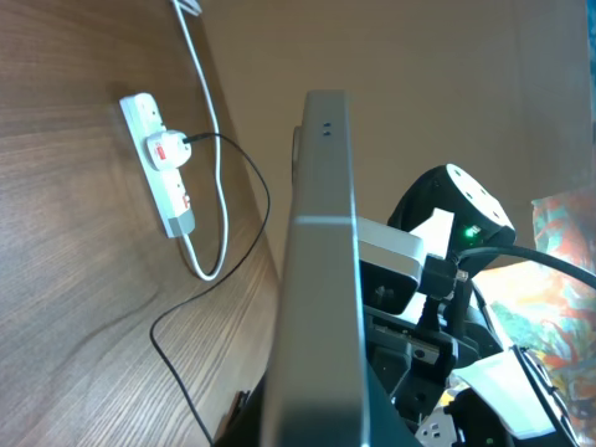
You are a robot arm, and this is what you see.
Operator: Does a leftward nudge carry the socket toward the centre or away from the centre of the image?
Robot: away from the centre
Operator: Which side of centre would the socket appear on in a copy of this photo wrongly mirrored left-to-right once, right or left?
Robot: right
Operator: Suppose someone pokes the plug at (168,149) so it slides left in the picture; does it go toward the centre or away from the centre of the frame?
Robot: away from the centre
